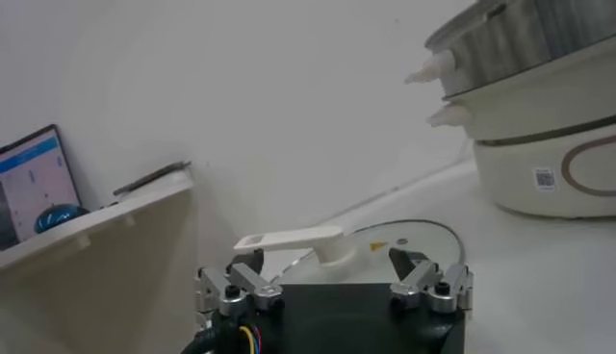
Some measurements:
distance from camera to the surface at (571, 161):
10.4 inches
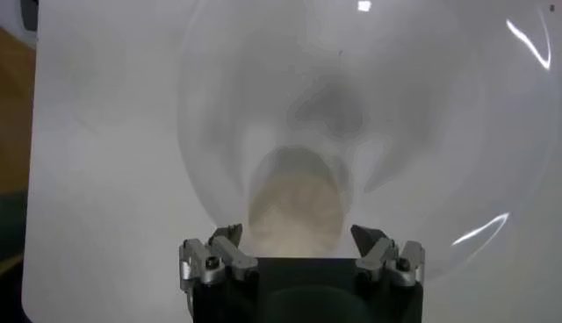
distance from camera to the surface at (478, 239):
10.9 inches
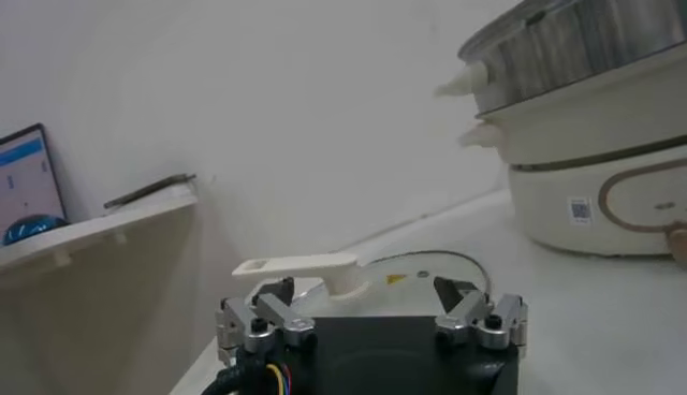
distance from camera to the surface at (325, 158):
27.0 inches
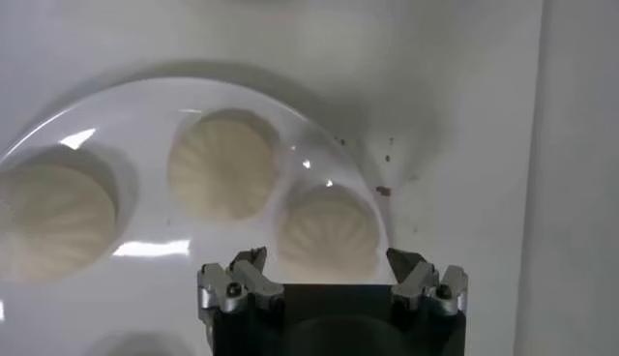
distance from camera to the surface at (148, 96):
9.0 inches
